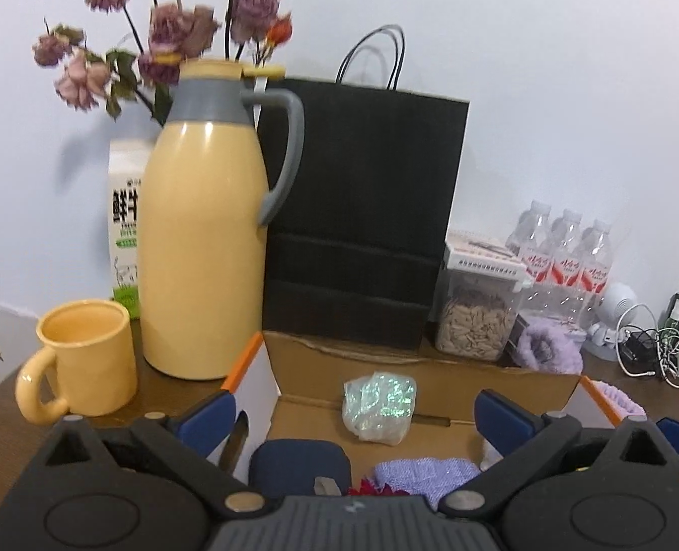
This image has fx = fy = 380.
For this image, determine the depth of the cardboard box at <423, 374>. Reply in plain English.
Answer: In this image, the depth of the cardboard box at <423, 374> is roughly 33.4 cm.
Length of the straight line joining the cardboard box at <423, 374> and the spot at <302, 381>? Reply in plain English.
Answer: The direct distance between the cardboard box at <423, 374> and the spot at <302, 381> works out to 11.4 cm.
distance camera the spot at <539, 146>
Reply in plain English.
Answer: The estimated depth of the spot at <539, 146> from the camera is 52.0 cm.
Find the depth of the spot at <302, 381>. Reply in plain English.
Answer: From where the picture was taken, the spot at <302, 381> is about 34.6 cm away.
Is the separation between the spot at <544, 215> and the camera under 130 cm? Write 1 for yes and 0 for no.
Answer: 1
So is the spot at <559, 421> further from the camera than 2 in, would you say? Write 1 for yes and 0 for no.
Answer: 1
